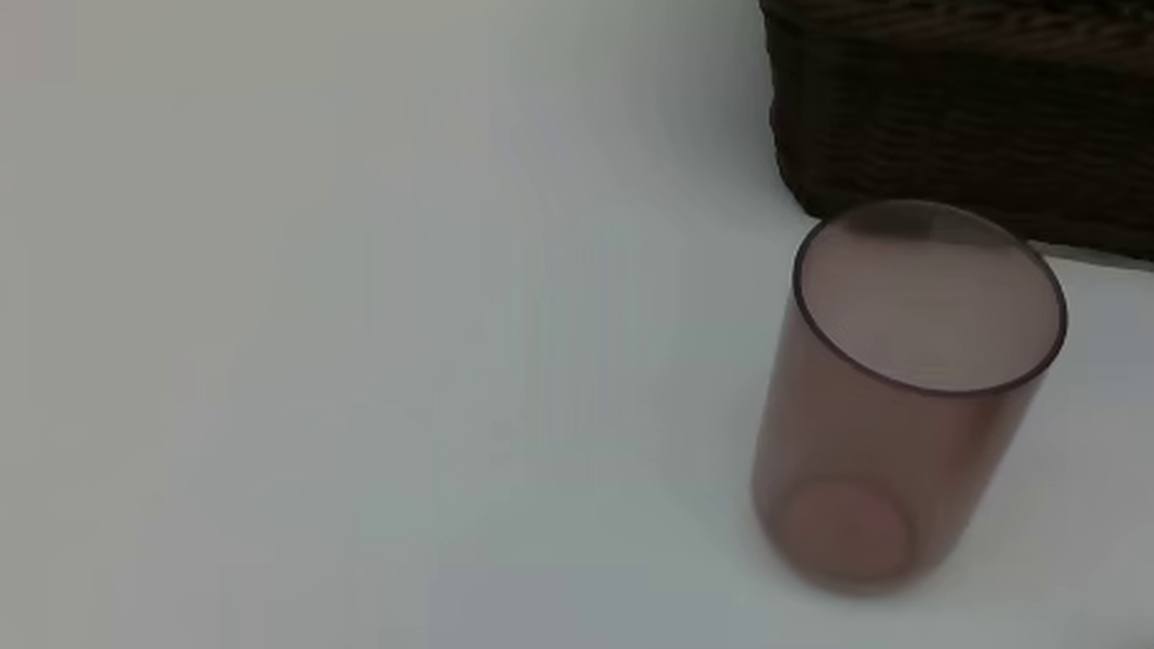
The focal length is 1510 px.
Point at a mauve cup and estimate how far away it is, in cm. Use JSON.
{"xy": [925, 330], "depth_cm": 40.6}
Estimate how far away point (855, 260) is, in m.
0.389
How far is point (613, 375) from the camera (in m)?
0.475
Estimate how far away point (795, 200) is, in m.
0.531
